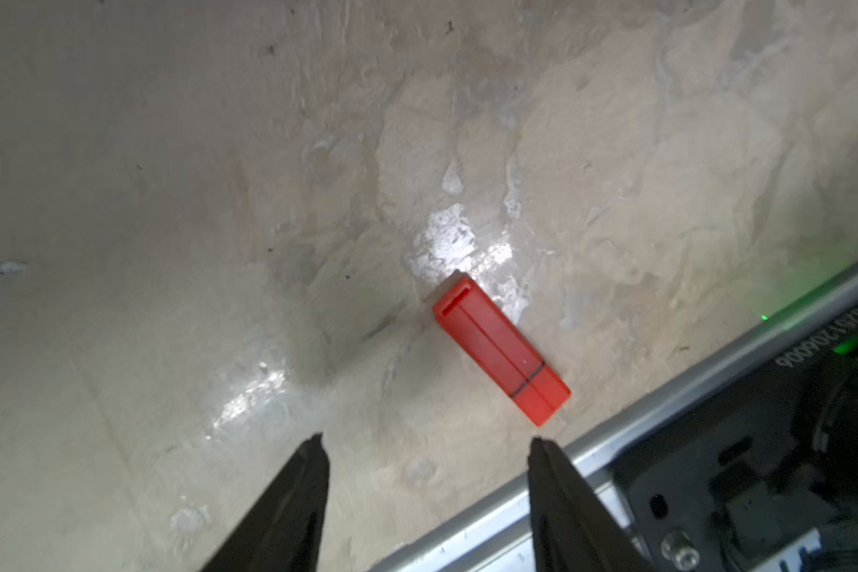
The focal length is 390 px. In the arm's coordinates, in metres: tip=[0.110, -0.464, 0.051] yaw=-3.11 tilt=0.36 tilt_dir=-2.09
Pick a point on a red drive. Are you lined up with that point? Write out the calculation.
Red drive: pixel (468, 314)
Spot straight below the gripper: (413, 381)
Offset right in the picture ≈ 0.018 m
Offset up in the picture ≈ 0.021 m
Picture right, in the arm's axes = (cos(yaw), sin(yaw)) = (cos(-3.11), sin(-3.11)) = (-1.000, -0.032)
Picture up, in the arm's axes = (-sin(yaw), cos(yaw)) = (0.032, -1.000)
Move = offset right × picture right + offset up × picture up = 0.018 × (-1.000, -0.032) + 0.021 × (0.032, -1.000) = (-0.017, -0.022) m
Target = tip + move = (0.110, -0.464) + (-0.017, -0.022) = (0.093, -0.486) m
Length of the move = √((-0.017)² + (-0.022)²) = 0.028 m
Lined up (within 0.02 m)? 0.028 ≥ 0.02, so no
